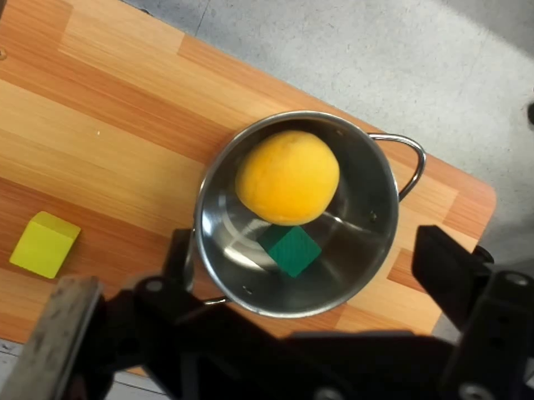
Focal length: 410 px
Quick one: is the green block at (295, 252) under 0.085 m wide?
yes
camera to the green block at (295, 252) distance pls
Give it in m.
0.285 m
